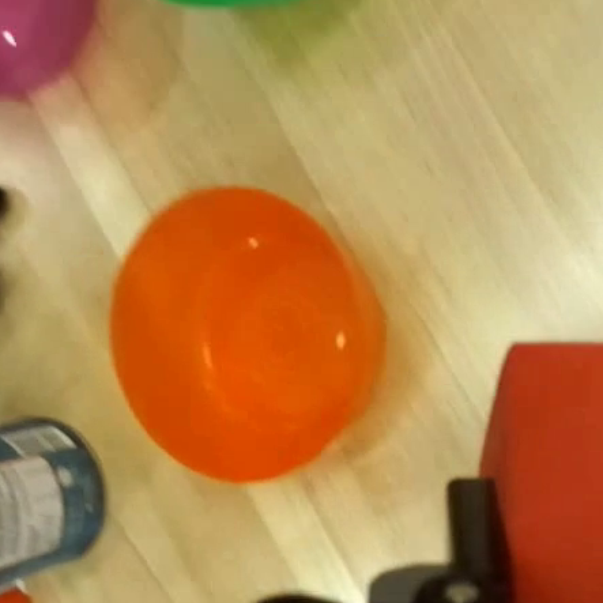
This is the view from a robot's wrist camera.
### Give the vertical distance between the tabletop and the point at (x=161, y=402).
about 32 millimetres

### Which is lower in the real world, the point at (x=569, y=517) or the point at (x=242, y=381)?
the point at (x=242, y=381)

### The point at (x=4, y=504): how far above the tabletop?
about 68 millimetres

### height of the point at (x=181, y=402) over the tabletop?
about 23 millimetres

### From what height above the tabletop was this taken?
about 405 millimetres

